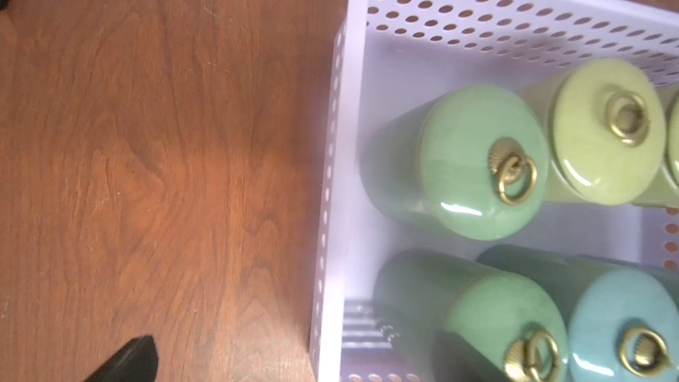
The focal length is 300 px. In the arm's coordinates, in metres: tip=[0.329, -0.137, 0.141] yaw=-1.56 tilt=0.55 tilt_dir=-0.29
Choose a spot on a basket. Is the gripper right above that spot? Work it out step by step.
Basket: pixel (450, 23)
Going straight down, the gripper lands at: (267, 254)
Gap right in the image ≈ 0.133 m
Gap up in the image ≈ 0.160 m
Image right, in the arm's axes = (cos(yaw), sin(yaw)) = (cos(-1.56), sin(-1.56)) = (0.011, -1.000)
Image up, in the arm's axes = (-sin(yaw), cos(yaw)) = (1.000, 0.011)
Move = gap right · image right + gap up · image up = 0.133 · (0.011, -1.000) + 0.160 · (1.000, 0.011) = (0.161, -0.131) m
Goal = tip + move = (0.329, -0.137) + (0.161, -0.131) = (0.490, -0.268) m
Distance to move = √(0.161² + (-0.131)²) = 0.208 m
Lined up (within 0.02 m)? 0.208 ≥ 0.02, so no
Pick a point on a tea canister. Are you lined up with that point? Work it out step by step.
Tea canister: pixel (438, 292)
Going straight down, the gripper lands at: (267, 254)
Gap right in the image ≈ 0.093 m
Gap up in the image ≈ -0.010 m
Image right, in the arm's axes = (cos(yaw), sin(yaw)) = (cos(-1.56), sin(-1.56)) = (0.011, -1.000)
Image up, in the arm's axes = (-sin(yaw), cos(yaw)) = (1.000, 0.011)
Move = gap right · image right + gap up · image up = 0.093 · (0.011, -1.000) + (-0.010) · (1.000, 0.011) = (-0.009, -0.093) m
Goal = tip + move = (0.329, -0.137) + (-0.009, -0.093) = (0.320, -0.230) m
Distance to move = √((-0.009)² + (-0.093)²) = 0.093 m
Lined up (within 0.02 m)? 0.093 ≥ 0.02, so no
